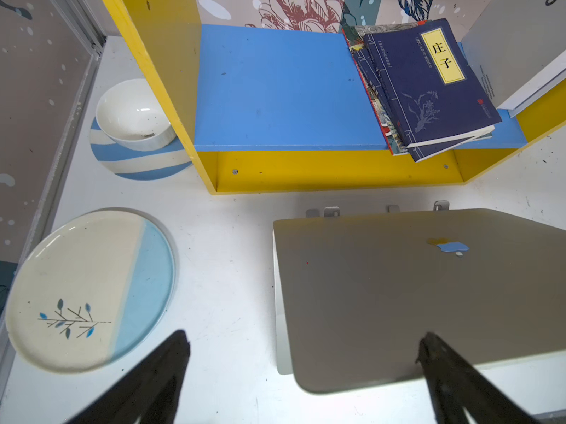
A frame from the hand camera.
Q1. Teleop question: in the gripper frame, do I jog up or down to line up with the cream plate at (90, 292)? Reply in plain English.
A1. It's down in the gripper's frame.

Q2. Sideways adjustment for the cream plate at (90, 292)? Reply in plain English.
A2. 0.311m to the left.

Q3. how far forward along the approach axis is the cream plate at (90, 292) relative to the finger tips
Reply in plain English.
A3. The cream plate at (90, 292): 0.192m.

